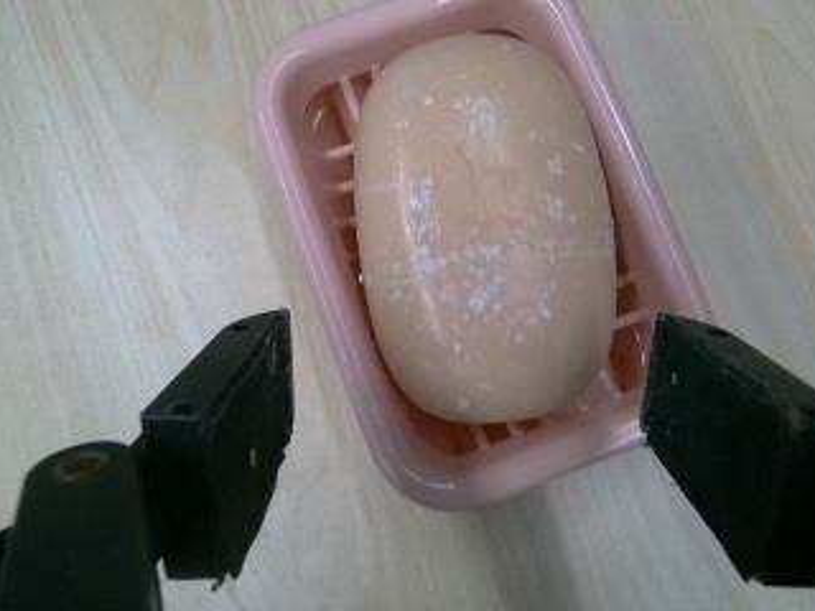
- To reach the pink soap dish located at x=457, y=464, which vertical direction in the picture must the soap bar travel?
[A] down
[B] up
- A
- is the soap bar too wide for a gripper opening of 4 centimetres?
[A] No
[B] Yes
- B
